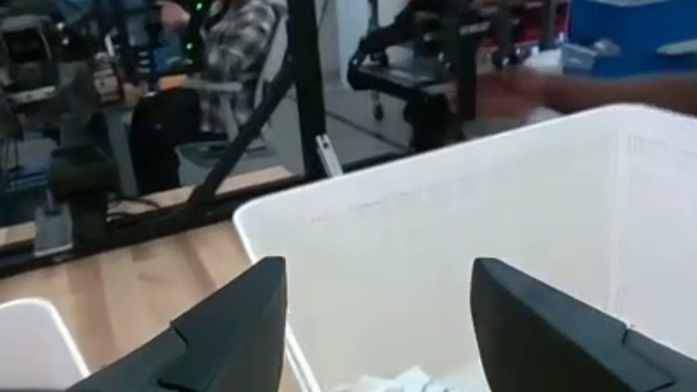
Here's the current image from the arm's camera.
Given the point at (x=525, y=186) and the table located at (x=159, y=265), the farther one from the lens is the table located at (x=159, y=265).
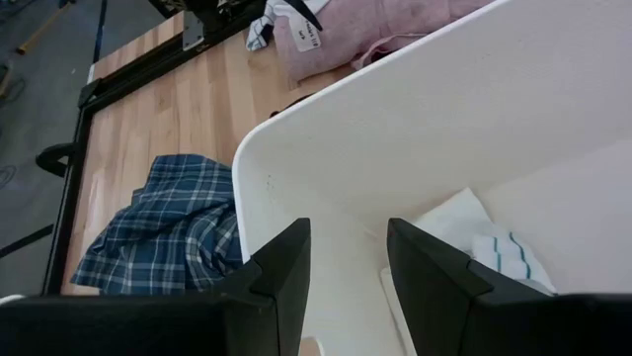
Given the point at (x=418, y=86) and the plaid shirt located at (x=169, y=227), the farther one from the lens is the plaid shirt located at (x=169, y=227).
